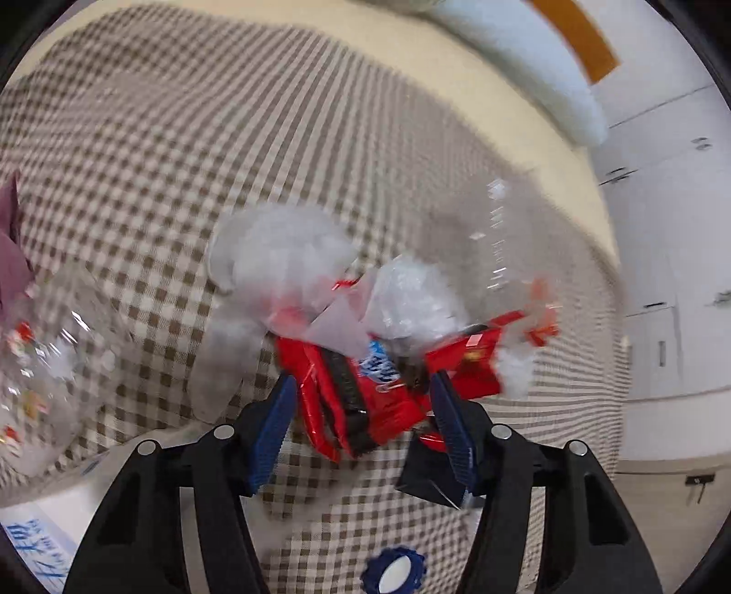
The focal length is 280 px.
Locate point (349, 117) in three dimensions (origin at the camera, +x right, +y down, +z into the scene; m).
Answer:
(-0.013, -0.189, 0.236)

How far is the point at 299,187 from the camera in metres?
0.197

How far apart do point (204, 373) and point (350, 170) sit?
7.63 inches

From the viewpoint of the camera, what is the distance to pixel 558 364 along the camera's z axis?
1.148 feet

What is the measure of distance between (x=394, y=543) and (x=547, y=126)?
1121mm

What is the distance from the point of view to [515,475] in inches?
2.05

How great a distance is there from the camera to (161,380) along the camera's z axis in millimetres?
130

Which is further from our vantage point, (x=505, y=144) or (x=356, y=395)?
(x=505, y=144)

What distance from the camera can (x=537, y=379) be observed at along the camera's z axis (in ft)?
1.019

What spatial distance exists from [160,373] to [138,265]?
0.067 m

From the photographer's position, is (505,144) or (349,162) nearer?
(349,162)

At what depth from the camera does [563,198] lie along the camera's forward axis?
1.657 ft

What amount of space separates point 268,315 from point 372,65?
36.6cm

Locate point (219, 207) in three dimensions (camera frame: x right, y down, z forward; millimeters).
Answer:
(-95, -67, 164)

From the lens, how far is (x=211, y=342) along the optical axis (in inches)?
5.86

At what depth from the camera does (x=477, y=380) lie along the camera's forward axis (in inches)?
6.61

